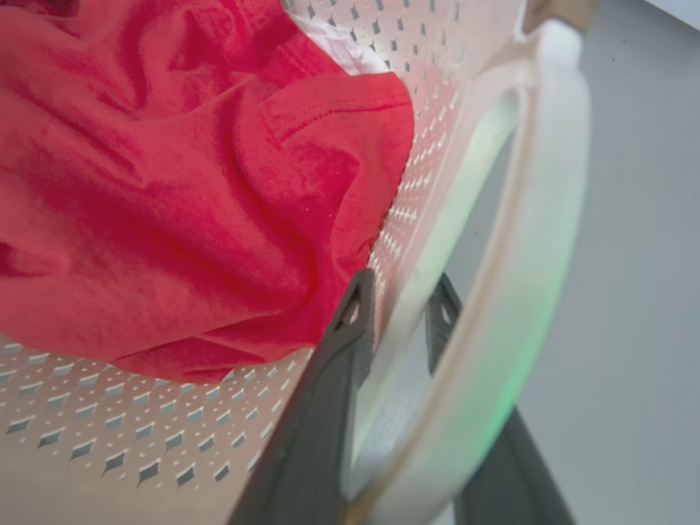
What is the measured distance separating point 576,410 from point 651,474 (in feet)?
0.270

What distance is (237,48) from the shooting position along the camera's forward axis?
0.672ft

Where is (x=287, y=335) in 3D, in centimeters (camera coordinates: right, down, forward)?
(-3.1, 3.6, 18.7)

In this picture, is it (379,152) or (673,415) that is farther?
(673,415)

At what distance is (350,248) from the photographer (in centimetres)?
18.5

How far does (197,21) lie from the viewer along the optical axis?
205mm

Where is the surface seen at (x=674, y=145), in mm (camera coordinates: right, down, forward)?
(278, -101, 274)

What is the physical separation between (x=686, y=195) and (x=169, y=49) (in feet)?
1.304

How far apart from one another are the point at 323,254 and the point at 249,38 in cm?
12.7

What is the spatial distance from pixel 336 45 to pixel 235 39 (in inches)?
2.18

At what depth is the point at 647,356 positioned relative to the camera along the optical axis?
0.283m

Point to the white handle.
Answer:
(548, 181)

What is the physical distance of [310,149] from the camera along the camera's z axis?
0.614ft

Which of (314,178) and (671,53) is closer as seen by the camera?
(314,178)

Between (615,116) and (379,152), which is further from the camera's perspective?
(615,116)

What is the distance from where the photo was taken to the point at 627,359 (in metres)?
0.284

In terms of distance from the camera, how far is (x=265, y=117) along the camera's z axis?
0.613 ft

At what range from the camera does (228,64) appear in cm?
20.5
